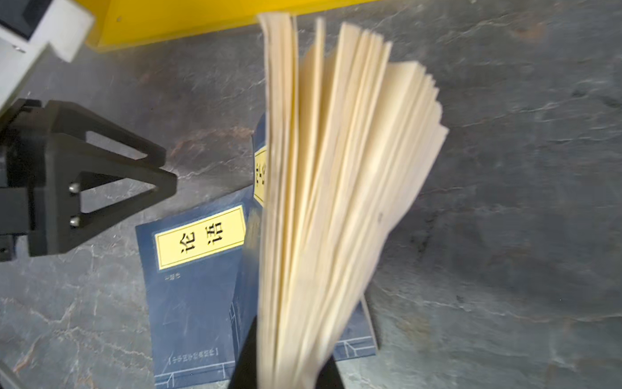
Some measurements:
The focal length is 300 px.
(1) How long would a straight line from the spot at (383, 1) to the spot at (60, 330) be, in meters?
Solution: About 0.450 m
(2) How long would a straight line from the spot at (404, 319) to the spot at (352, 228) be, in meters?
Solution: About 0.166 m
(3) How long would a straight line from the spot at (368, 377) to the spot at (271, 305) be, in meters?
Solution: About 0.178 m
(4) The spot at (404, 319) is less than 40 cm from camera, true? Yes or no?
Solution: Yes
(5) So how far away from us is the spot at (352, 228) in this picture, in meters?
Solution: About 0.076 m
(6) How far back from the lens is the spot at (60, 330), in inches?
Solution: About 12.3 in
